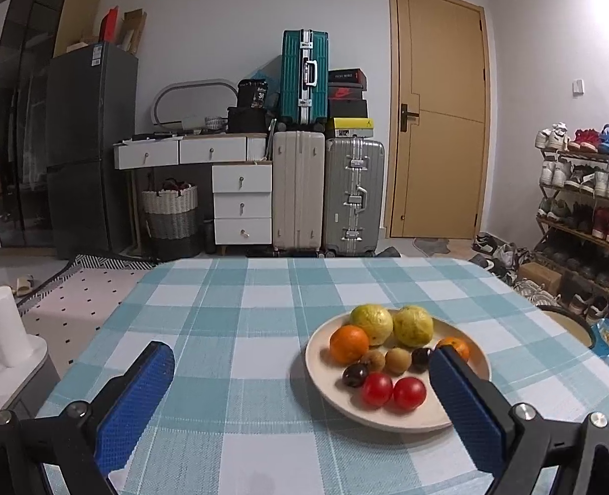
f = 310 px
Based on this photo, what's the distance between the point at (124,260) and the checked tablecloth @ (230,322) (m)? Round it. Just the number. 1.7
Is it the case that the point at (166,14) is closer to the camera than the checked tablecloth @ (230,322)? No
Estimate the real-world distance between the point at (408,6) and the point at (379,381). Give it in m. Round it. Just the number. 2.7
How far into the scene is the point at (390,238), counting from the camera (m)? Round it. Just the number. 2.3
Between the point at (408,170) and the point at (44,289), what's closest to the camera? point at (44,289)
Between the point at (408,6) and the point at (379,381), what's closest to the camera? point at (379,381)
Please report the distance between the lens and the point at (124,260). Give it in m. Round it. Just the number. 1.7
